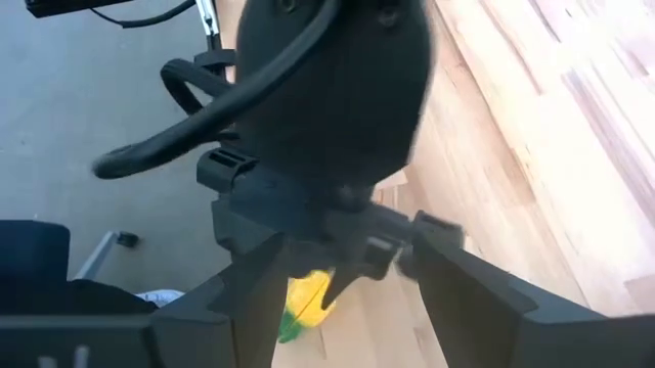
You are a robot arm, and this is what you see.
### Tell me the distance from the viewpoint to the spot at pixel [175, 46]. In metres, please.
1.580 metres

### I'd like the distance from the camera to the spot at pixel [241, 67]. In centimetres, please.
10.5 centimetres

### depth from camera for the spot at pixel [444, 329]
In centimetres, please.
8.6 centimetres

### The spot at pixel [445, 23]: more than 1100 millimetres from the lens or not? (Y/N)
N

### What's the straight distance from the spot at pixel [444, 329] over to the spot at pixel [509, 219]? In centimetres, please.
34.6 centimetres

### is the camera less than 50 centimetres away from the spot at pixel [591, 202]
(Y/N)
Y

